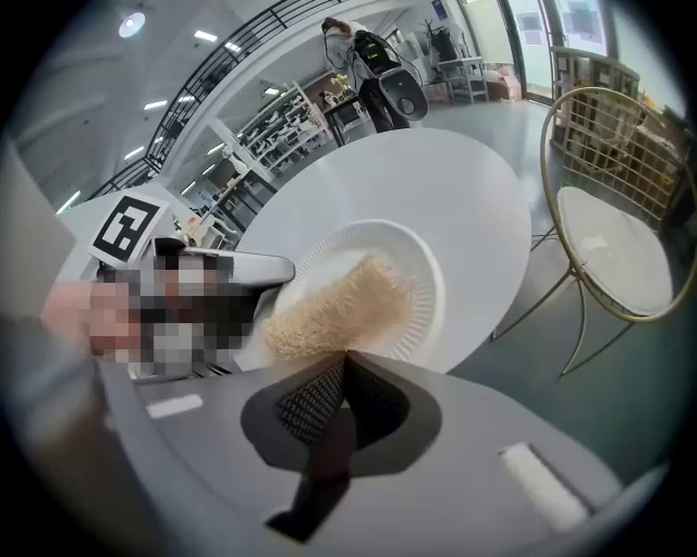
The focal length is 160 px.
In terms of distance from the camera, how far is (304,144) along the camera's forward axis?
3587mm

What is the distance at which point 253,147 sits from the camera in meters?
3.408

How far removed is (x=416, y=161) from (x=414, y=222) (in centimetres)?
12.1

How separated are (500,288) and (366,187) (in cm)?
21.0

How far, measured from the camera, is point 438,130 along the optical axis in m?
0.217

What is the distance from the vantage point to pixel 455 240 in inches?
5.03

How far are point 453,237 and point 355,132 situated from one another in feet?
13.674

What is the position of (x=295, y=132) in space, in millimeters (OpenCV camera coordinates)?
(-1327, -3557, 3311)

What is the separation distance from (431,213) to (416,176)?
0.074 m

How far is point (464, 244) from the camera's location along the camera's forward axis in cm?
12.2

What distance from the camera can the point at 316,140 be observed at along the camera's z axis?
3.559 meters

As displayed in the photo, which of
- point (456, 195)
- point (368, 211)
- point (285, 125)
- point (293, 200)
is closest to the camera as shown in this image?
point (456, 195)

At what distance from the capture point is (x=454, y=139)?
0.186 metres

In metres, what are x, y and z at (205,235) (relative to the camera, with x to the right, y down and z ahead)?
(-2.740, -0.712, 2.536)

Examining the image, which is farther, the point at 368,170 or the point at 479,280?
the point at 368,170

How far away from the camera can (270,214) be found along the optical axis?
35.9cm

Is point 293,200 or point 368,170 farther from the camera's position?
point 293,200

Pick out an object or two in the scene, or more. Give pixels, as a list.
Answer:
- sponge [337,305]
